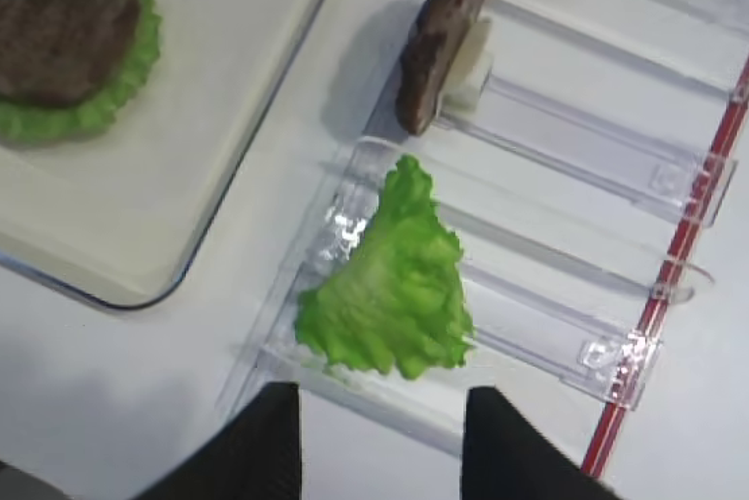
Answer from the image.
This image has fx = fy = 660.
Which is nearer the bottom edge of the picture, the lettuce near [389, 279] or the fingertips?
The fingertips
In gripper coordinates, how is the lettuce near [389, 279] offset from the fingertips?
Right 1 millimeter, down 31 millimeters and forward 149 millimeters
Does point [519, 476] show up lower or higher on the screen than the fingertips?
Lower
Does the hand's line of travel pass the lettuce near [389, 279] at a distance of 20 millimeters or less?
No
